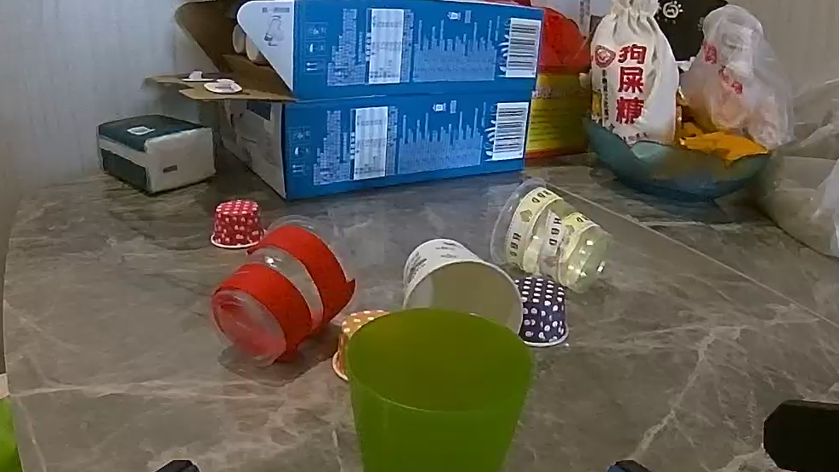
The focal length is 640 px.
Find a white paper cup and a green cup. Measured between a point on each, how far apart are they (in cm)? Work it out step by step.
White paper cup: at (442, 276), depth ≈ 35.5 cm
Green cup: at (437, 380), depth ≈ 27.5 cm
Offset across the image ≈ 5.1 cm
Depth offset = 35.5 − 27.5 = 8.0 cm
Distance = √(offset across the image² + depth offset²) = √(5.1² + 8.0²) = 9.5 cm
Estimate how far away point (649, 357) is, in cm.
40.6
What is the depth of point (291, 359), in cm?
38.8
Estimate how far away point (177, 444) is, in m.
0.315
